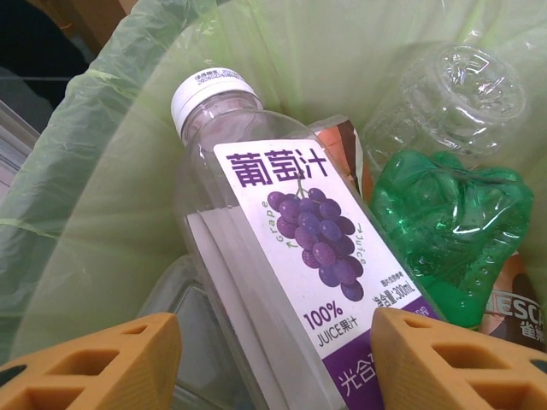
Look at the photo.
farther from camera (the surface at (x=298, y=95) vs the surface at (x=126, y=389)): The surface at (x=298, y=95)
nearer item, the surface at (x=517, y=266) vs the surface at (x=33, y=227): The surface at (x=33, y=227)
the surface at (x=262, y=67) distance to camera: 0.201 m
